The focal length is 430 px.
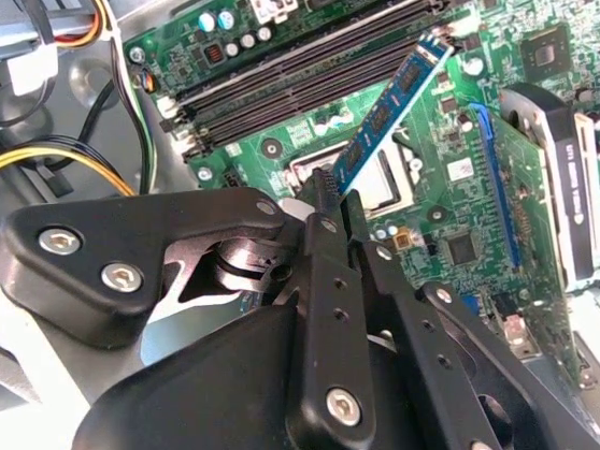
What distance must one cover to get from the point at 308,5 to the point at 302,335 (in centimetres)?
16.8

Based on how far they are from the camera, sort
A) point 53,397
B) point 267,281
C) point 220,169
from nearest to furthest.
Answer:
point 53,397 → point 267,281 → point 220,169

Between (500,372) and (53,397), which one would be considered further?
(500,372)

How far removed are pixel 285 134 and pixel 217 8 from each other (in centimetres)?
7.2

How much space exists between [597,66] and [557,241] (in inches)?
3.89

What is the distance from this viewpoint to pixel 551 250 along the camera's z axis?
0.19 meters

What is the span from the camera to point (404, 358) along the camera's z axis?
0.292 feet

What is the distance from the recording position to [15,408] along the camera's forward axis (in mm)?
148

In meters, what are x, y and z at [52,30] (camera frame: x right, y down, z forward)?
(-0.095, -0.075, 0.161)

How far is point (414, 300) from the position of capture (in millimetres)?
106

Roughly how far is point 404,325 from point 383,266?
0.098ft

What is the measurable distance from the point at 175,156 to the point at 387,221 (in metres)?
0.14

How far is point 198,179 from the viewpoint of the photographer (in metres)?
0.26

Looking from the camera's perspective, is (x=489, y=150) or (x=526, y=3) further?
(x=489, y=150)

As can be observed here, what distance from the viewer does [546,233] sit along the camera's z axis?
0.606 feet

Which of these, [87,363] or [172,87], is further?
[172,87]

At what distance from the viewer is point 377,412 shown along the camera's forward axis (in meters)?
0.08

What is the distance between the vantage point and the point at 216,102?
8.91 inches

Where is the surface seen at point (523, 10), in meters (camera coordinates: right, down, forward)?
(0.106, -0.102, 0.201)

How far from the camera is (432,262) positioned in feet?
0.91

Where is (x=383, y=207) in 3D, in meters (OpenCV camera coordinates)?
(0.049, -0.010, 0.251)

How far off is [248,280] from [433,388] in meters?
0.06

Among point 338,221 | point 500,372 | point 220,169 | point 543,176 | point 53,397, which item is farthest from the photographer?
point 220,169
